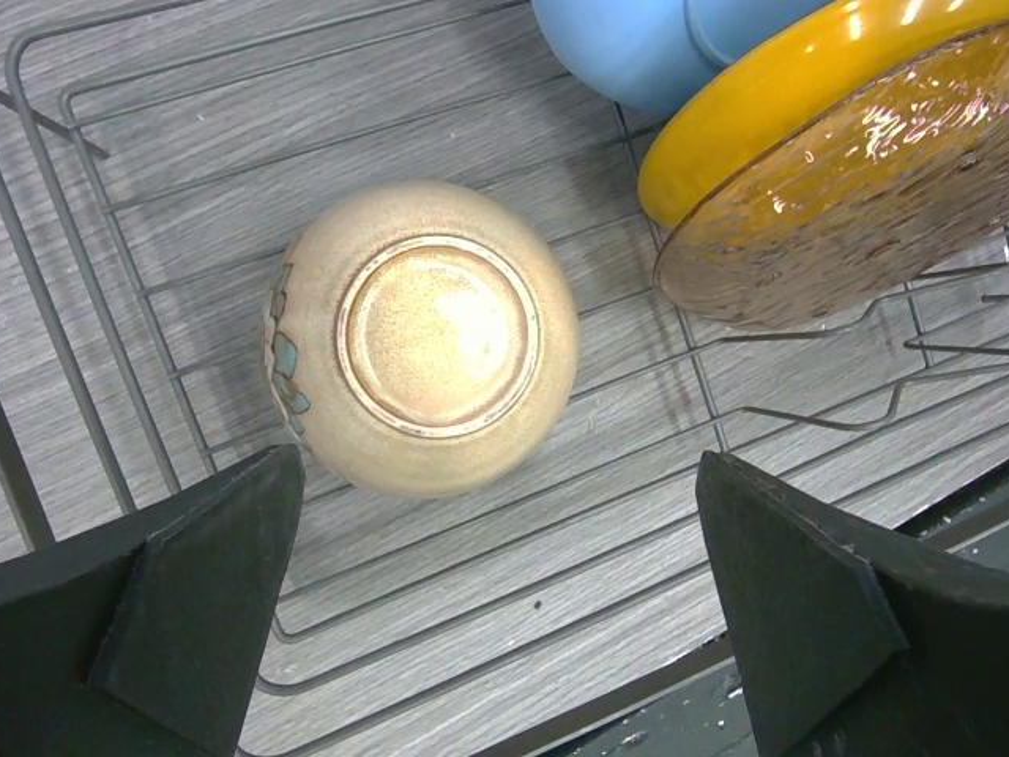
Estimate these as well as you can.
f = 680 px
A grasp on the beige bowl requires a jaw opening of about 0.095 m.
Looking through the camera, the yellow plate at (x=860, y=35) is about 0.176 m away.
